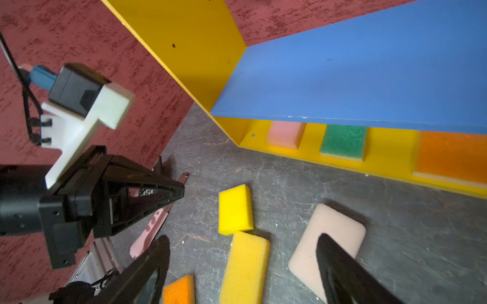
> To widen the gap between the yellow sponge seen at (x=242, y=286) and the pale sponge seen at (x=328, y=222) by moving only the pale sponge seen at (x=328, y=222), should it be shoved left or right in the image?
right
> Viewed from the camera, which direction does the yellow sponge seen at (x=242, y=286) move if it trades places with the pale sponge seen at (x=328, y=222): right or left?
right
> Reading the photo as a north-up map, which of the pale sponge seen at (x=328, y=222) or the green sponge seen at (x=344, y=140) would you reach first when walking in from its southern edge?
the pale sponge
